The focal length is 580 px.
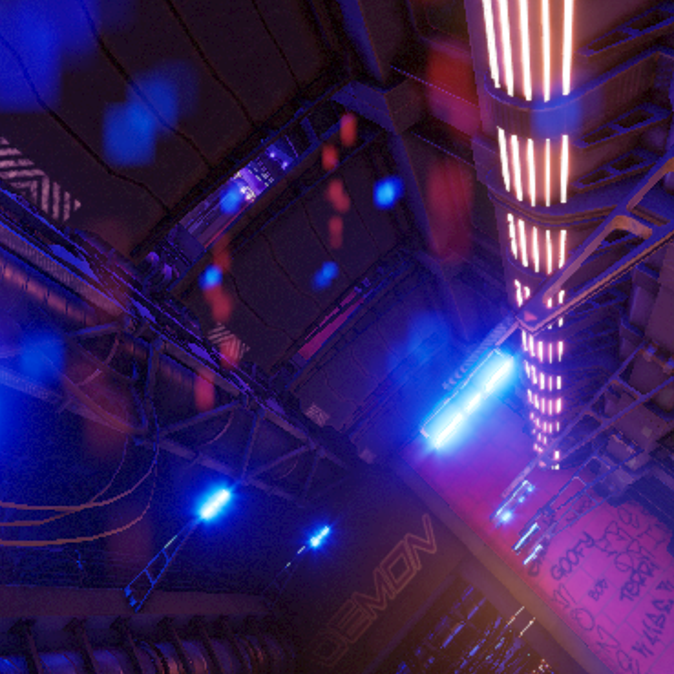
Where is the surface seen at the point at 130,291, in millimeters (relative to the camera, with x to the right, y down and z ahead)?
(-4735, -1084, 12989)

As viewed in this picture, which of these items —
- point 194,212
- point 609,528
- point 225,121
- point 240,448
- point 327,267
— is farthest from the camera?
point 194,212

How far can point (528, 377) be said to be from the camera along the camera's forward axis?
40.8ft

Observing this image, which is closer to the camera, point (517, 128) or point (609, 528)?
point (517, 128)

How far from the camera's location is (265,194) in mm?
8884

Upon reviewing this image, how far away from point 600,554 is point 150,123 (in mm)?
17722

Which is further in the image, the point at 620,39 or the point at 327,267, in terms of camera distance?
the point at 327,267

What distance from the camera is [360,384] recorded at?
15.9 meters

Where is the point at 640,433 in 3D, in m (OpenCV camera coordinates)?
(5.64, 1.68, 12.01)

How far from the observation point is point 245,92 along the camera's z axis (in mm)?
7318

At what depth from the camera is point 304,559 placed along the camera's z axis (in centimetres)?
2317

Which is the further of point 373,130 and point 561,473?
point 561,473

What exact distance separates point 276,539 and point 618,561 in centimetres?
1159

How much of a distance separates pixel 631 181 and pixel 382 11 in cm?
349

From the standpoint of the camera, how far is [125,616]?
13.9 meters

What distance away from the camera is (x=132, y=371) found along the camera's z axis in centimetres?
1122

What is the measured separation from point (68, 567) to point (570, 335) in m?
22.2

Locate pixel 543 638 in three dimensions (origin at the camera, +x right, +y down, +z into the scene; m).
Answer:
(6.18, 8.96, 20.37)

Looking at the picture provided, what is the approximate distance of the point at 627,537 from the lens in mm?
18715

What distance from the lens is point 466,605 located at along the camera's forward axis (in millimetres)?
24551

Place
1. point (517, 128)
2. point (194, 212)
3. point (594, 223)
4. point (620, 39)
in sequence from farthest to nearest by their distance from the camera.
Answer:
point (194, 212), point (594, 223), point (517, 128), point (620, 39)

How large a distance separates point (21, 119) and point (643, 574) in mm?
19310

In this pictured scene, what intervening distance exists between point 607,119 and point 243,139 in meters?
4.60
